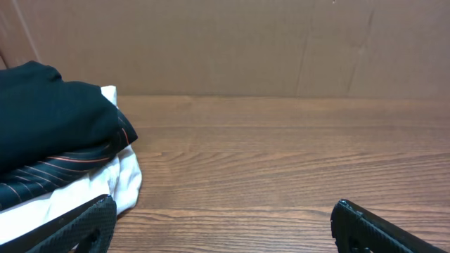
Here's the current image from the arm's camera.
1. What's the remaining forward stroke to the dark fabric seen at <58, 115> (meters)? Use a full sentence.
The fingertips would draw even with the dark fabric seen at <58, 115> after a forward move of 0.150 m.
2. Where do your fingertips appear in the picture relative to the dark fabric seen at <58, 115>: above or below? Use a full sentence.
The fingertips appear below the dark fabric seen at <58, 115> in the picture.
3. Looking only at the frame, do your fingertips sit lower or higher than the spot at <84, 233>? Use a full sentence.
In the frame, the fingertips appear higher than the spot at <84, 233>.
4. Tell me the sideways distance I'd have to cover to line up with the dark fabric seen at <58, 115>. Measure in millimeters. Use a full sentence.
Laterally, the dark fabric seen at <58, 115> lies away from the gripper tips by 177 mm to the left.
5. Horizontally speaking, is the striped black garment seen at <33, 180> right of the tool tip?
No
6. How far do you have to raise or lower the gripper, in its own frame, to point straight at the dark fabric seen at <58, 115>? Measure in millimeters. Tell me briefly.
Shift 23 mm down.
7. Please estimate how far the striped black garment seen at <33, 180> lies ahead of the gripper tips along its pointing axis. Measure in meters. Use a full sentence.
Counting only the direction the gripper points, the striped black garment seen at <33, 180> is ahead of the jaw tips by 0.102 m.
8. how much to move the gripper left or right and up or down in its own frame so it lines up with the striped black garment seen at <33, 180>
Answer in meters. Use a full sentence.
It's 0.185 m to the left and 0.070 m down in the gripper's frame.
